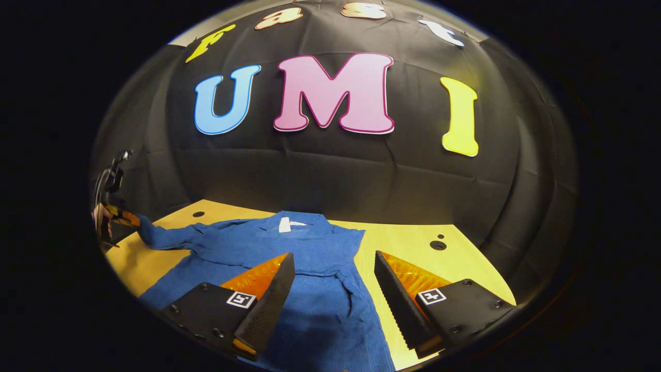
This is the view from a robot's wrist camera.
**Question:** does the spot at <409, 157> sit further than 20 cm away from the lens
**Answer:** yes

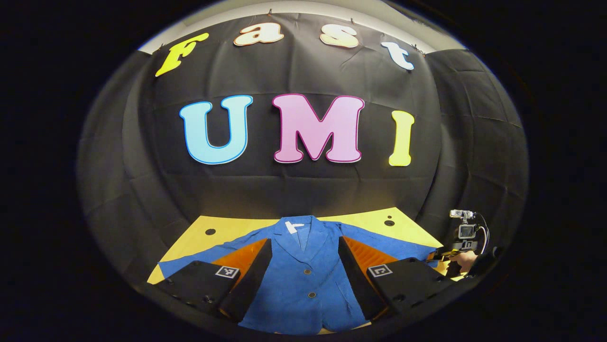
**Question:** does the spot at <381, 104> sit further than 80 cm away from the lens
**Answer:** no

